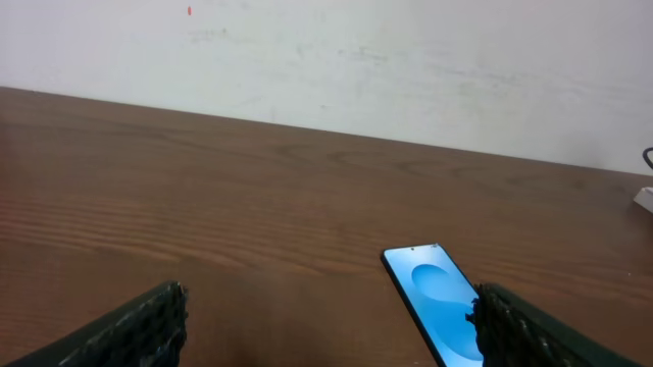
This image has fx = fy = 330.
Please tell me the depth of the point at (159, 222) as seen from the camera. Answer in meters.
About 0.342 m from the camera.
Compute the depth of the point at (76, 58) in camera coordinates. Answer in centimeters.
The camera is 54.6 cm from the point at (76, 58).
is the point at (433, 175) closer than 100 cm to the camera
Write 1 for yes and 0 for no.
1
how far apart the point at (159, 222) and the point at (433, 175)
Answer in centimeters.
I'd say 39.4 cm.
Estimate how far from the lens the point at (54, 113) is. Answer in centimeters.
Close to 50.9 cm.
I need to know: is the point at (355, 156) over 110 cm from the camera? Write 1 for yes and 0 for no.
0
